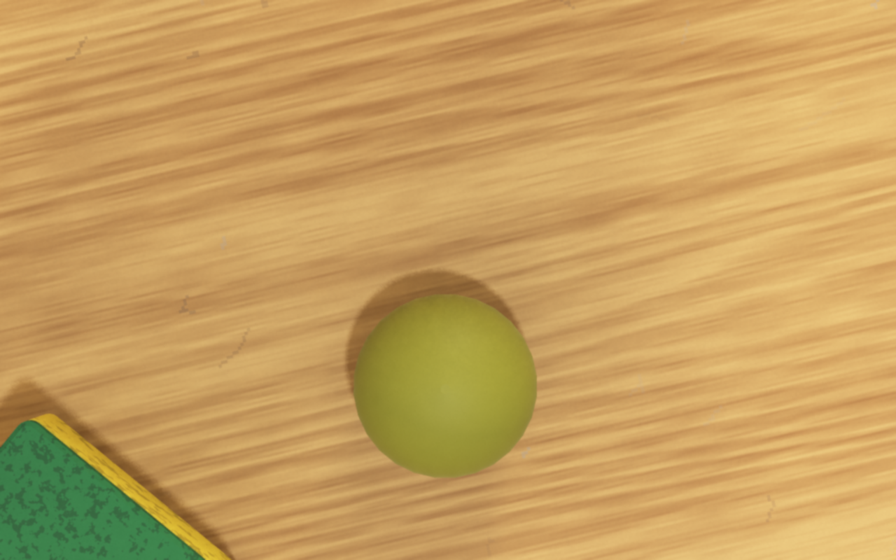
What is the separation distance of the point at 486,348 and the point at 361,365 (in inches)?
1.11

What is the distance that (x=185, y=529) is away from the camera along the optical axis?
66.0cm

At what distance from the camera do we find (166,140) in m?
0.67

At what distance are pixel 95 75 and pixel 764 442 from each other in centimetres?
17.0

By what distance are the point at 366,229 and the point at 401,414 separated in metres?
0.06

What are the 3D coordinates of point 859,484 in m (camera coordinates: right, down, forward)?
(0.092, 0.046, 0.672)

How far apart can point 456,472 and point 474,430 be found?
14 millimetres

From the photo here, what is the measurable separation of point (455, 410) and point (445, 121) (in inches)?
2.91

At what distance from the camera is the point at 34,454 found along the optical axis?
0.64 metres

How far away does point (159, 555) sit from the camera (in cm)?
63.6

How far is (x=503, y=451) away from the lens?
2.116ft

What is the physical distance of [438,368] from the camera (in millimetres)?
633

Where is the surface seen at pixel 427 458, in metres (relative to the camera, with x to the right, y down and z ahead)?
(-0.004, 0.038, 0.640)

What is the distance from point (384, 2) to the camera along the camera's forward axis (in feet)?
2.21

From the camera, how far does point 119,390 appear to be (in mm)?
672

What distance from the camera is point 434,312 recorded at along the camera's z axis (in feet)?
2.10

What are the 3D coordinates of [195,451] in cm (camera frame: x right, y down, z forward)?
(-5.6, 3.8, 67.2)

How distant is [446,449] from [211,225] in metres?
0.08
